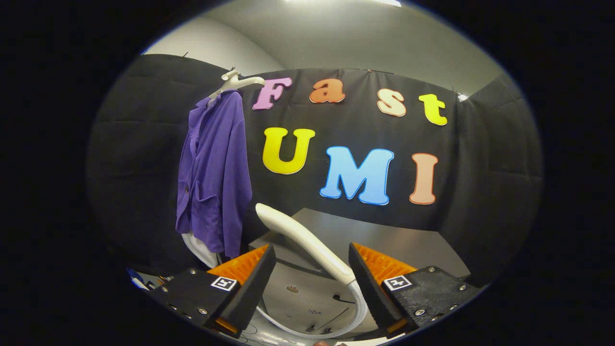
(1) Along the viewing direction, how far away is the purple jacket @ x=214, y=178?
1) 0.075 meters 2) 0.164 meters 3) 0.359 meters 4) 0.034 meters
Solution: 3
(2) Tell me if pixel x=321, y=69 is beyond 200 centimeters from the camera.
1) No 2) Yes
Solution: 1
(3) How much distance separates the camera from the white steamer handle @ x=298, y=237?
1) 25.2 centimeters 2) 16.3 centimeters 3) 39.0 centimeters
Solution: 1
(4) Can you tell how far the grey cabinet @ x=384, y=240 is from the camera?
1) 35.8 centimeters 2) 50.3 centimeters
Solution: 1
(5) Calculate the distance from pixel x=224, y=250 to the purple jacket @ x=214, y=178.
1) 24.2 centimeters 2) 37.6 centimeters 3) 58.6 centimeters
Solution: 1
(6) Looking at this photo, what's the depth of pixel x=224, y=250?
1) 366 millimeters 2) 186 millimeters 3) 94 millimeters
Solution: 1
